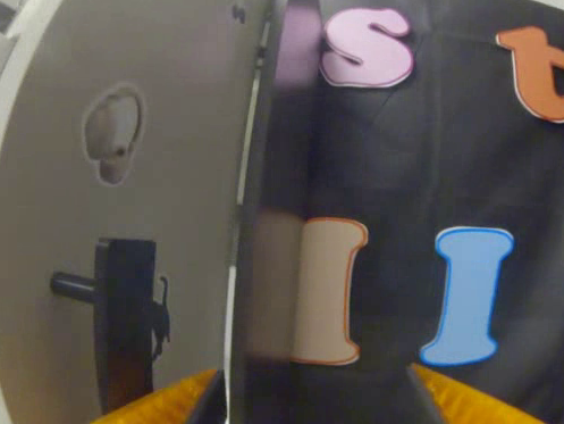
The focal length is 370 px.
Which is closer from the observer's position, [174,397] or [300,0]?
[174,397]

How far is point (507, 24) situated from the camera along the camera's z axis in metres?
0.609

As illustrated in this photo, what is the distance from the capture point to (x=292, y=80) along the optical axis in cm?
42.2

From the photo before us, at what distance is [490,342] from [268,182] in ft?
1.908

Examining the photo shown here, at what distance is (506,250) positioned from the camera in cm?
59.2

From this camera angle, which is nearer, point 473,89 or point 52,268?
point 52,268

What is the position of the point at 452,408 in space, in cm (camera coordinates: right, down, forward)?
(5.6, 7.5, 9.5)

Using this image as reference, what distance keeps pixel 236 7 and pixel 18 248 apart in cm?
27.6

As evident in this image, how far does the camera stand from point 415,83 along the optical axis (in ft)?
2.099

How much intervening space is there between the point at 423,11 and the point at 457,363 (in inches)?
33.52

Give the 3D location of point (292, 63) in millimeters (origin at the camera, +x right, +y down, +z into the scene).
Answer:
(10, -204, 405)

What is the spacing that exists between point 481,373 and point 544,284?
24.2 centimetres

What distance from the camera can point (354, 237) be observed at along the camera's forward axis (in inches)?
25.32

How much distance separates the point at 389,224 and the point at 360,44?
0.419 metres

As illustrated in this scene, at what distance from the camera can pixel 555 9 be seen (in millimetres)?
586

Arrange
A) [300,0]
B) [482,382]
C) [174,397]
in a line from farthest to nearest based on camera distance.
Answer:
[482,382], [300,0], [174,397]

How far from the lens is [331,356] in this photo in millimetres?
641

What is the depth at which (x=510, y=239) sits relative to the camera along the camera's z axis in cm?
59.2

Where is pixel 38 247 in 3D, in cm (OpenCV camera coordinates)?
(-8.9, 1.3, 11.0)

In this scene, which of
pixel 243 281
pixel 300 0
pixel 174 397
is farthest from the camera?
pixel 300 0

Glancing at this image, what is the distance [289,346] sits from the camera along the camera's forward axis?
0.594 m

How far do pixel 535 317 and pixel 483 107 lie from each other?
0.493 m

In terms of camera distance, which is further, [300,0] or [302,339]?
[302,339]
